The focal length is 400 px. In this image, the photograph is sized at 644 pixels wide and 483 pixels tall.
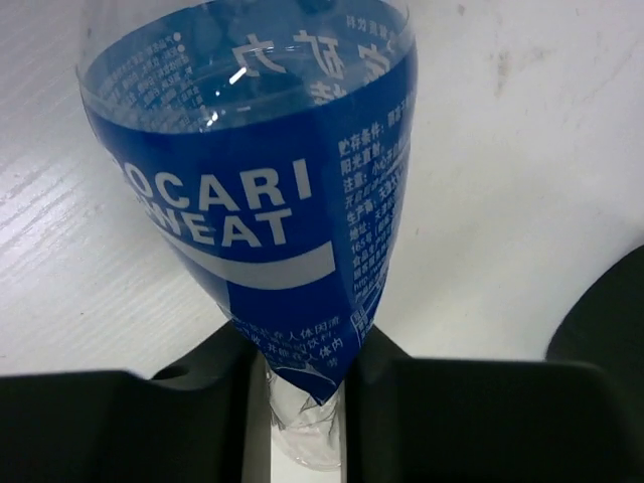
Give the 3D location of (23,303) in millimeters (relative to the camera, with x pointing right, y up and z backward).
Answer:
(-100, -20, -131)

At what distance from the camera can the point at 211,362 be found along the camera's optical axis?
80 mm

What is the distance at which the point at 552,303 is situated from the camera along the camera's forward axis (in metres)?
0.365

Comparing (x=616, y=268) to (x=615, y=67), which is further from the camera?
(x=616, y=268)

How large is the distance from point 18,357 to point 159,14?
12.6cm

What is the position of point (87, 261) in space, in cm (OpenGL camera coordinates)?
(-8.0, -0.6, -13.4)

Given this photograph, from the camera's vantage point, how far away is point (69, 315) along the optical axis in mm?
141

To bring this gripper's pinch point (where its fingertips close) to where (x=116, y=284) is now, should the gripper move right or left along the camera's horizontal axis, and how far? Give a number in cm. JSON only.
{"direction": "left", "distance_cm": 7.0}

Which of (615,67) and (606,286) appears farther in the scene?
(606,286)

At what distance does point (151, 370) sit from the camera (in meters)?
0.174

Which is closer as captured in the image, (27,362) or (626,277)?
(27,362)

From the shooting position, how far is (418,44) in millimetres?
150

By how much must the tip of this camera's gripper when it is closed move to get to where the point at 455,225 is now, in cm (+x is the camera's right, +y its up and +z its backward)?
(7.9, 3.0, -7.6)

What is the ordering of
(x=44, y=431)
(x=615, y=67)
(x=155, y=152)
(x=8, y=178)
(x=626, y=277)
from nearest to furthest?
(x=44, y=431), (x=155, y=152), (x=8, y=178), (x=615, y=67), (x=626, y=277)

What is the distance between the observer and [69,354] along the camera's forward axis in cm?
15.0

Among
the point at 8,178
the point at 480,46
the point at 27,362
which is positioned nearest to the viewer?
the point at 8,178

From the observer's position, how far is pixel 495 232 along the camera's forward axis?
25.0cm

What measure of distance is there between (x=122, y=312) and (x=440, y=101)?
15.5cm

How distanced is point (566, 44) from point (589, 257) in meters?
0.225

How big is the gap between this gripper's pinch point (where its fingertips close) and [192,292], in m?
0.050

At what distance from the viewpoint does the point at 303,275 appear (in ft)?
0.251

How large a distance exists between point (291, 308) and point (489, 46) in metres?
0.151

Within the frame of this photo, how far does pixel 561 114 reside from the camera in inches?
8.49

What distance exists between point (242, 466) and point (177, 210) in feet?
0.149

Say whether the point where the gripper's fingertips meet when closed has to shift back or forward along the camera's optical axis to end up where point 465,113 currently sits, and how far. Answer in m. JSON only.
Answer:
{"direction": "forward", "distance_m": 0.032}

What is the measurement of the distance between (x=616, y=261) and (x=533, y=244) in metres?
0.172

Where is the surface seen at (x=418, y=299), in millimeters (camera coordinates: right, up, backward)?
(59, -34, -248)
